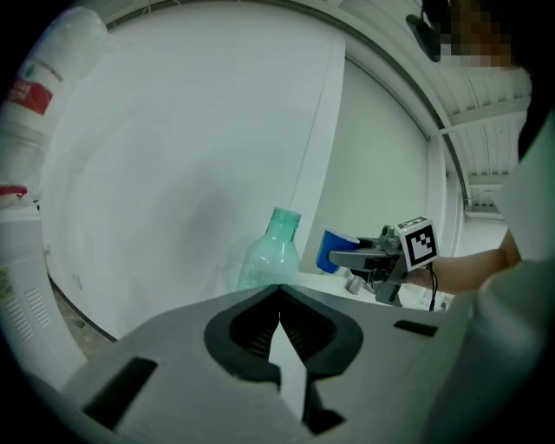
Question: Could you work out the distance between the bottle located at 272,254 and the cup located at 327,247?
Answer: roughly 10.5 cm

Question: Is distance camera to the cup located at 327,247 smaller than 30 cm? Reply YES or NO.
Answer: YES

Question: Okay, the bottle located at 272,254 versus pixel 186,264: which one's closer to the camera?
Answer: the bottle located at 272,254

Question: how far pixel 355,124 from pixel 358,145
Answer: roughly 14.2 cm

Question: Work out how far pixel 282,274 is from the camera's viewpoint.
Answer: roughly 26.2 cm

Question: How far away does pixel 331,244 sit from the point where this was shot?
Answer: roughly 22.0 cm

